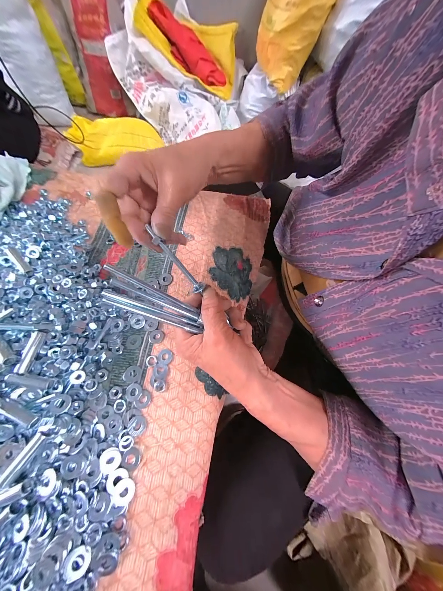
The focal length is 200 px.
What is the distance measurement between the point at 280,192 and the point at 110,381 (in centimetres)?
54.5

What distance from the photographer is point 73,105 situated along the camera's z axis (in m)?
1.345

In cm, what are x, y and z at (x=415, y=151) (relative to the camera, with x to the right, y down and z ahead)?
(13.0, -9.7, 13.2)

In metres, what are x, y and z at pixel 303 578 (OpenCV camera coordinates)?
(0.221, 0.762, 0.527)

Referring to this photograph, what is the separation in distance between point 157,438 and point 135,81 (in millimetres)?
1655

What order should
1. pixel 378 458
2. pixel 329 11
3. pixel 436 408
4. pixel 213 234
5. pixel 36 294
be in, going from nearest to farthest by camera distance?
pixel 436 408
pixel 378 458
pixel 36 294
pixel 213 234
pixel 329 11

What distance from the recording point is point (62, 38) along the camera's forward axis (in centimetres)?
112.6

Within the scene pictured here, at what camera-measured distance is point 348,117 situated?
0.214 m

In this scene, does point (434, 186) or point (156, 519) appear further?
point (156, 519)

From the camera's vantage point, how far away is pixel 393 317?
0.186 m

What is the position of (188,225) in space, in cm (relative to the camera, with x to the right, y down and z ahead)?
(-5.7, -12.0, 33.7)

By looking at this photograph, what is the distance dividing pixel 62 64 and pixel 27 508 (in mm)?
2062

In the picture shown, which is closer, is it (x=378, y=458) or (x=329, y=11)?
(x=378, y=458)

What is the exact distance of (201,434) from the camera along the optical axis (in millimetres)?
217

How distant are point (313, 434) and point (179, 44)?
1.741 meters

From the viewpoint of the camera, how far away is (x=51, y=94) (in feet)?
3.859

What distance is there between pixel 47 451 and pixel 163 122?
1.581m

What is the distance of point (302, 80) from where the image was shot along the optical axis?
1162 millimetres

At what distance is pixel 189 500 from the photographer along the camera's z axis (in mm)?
195

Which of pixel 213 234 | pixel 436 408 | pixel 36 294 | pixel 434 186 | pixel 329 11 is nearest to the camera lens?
pixel 434 186

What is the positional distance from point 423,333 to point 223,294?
213mm

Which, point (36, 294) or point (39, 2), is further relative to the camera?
point (39, 2)

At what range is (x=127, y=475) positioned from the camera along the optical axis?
0.194 meters
